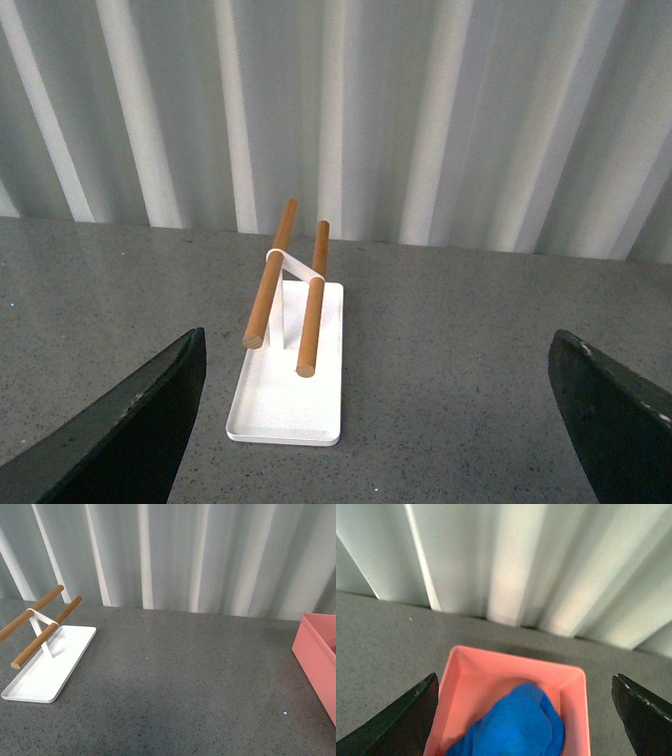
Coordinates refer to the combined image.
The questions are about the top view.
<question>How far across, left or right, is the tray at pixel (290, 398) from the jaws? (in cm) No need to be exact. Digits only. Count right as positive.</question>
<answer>-5</answer>
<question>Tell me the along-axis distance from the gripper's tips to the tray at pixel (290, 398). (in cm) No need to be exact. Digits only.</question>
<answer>22</answer>
